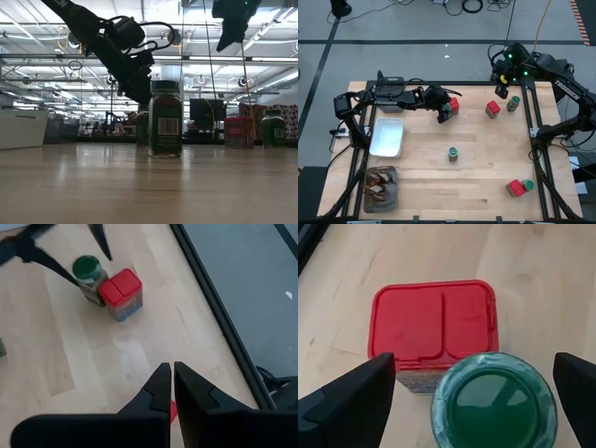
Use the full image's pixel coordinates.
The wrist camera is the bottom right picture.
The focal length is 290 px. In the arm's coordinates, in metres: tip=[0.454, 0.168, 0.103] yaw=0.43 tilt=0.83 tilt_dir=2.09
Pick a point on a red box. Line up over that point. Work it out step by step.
Red box: at (431, 330)
Going straight down, the gripper lands at: (473, 369)
Gap right in the image ~ -0.020 m
Gap up in the image ~ 0.027 m
Image right, in the arm's axes = (cos(yaw), sin(yaw)) = (cos(0.43), sin(0.43)) = (0.909, 0.417)
Image up, in the arm's axes = (-sin(yaw), cos(yaw)) = (-0.417, 0.909)
Move = gap right * image right + gap up * image up = -0.020 * (0.909, 0.417) + 0.027 * (-0.417, 0.909) = (-0.029, 0.016) m
New position = tip + move = (0.454, 0.168) + (-0.029, 0.016) = (0.425, 0.184) m
Length of the move = sqrt((-0.029)**2 + 0.016**2) = 0.033 m
Lined up before moving (within 0.02 m)? 0.033 >= 0.02, so no
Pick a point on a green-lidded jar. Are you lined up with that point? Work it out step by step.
Green-lidded jar: at (493, 412)
Going straight down, the gripper lands at: (473, 369)
Gap right in the image ~ 0.007 m
Gap up in the image ~ -0.016 m
Image right, in the arm's axes = (cos(yaw), sin(yaw)) = (cos(0.43), sin(0.43)) = (0.909, 0.417)
Image up, in the arm's axes = (-sin(yaw), cos(yaw)) = (-0.417, 0.909)
Move = gap right * image right + gap up * image up = 0.007 * (0.909, 0.417) + (-0.016) * (-0.417, 0.909) = (0.013, -0.012) m
New position = tip + move = (0.454, 0.168) + (0.013, -0.012) = (0.467, 0.156) m
Length of the move = sqrt(0.013**2 + (-0.012)**2) = 0.018 m
Lined up (within 0.02 m)? 0.018 < 0.02, so yes
